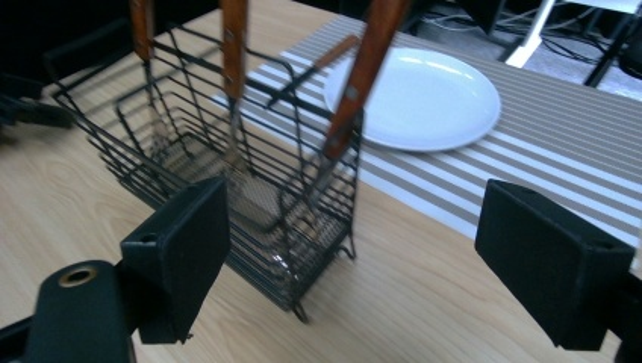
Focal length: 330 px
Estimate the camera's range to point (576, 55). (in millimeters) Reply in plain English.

From the viewpoint of this photo, point (576, 55) is 1585mm away.

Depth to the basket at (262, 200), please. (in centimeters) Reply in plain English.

The camera sees the basket at (262, 200) at a depth of 30.7cm.

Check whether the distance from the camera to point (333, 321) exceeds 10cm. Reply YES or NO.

YES

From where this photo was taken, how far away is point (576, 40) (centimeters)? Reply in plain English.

The estimated depth of point (576, 40) from the camera is 168.2cm.

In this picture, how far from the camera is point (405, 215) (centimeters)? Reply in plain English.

Looking through the camera, point (405, 215) is about 29.6cm away.

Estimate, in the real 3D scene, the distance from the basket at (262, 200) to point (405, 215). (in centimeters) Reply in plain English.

A string stretched from the basket at (262, 200) to point (405, 215) would measure 13.1cm.

